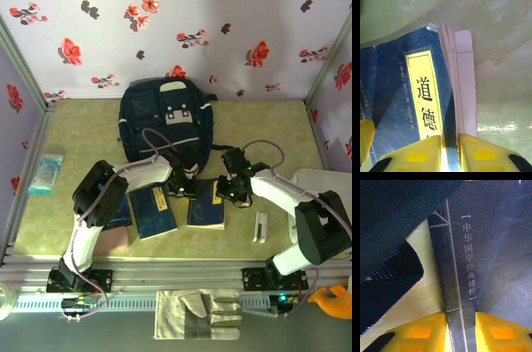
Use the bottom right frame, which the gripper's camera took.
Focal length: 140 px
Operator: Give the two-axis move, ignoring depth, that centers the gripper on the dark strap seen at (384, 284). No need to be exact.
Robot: Left: 0.03 meters, up: 0.04 meters.
